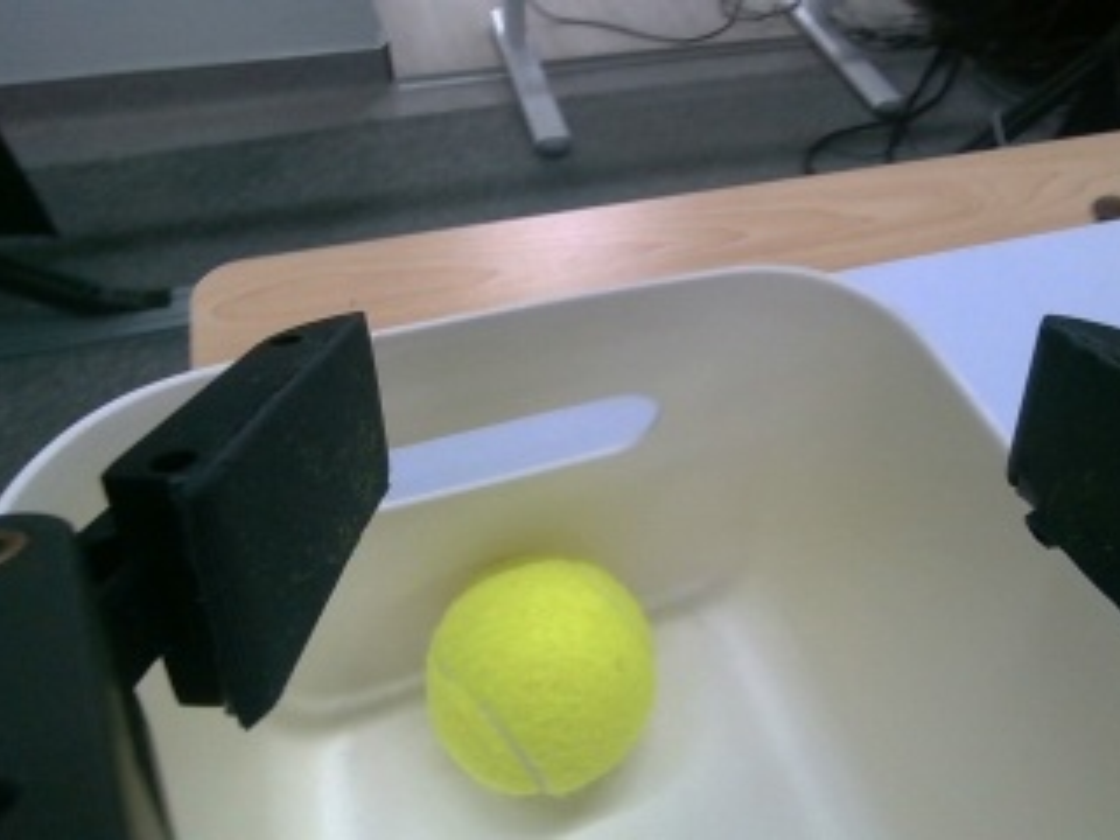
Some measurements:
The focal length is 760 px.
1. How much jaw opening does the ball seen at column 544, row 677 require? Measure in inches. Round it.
roughly 3 inches
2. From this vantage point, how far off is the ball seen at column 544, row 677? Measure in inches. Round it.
Around 8 inches.
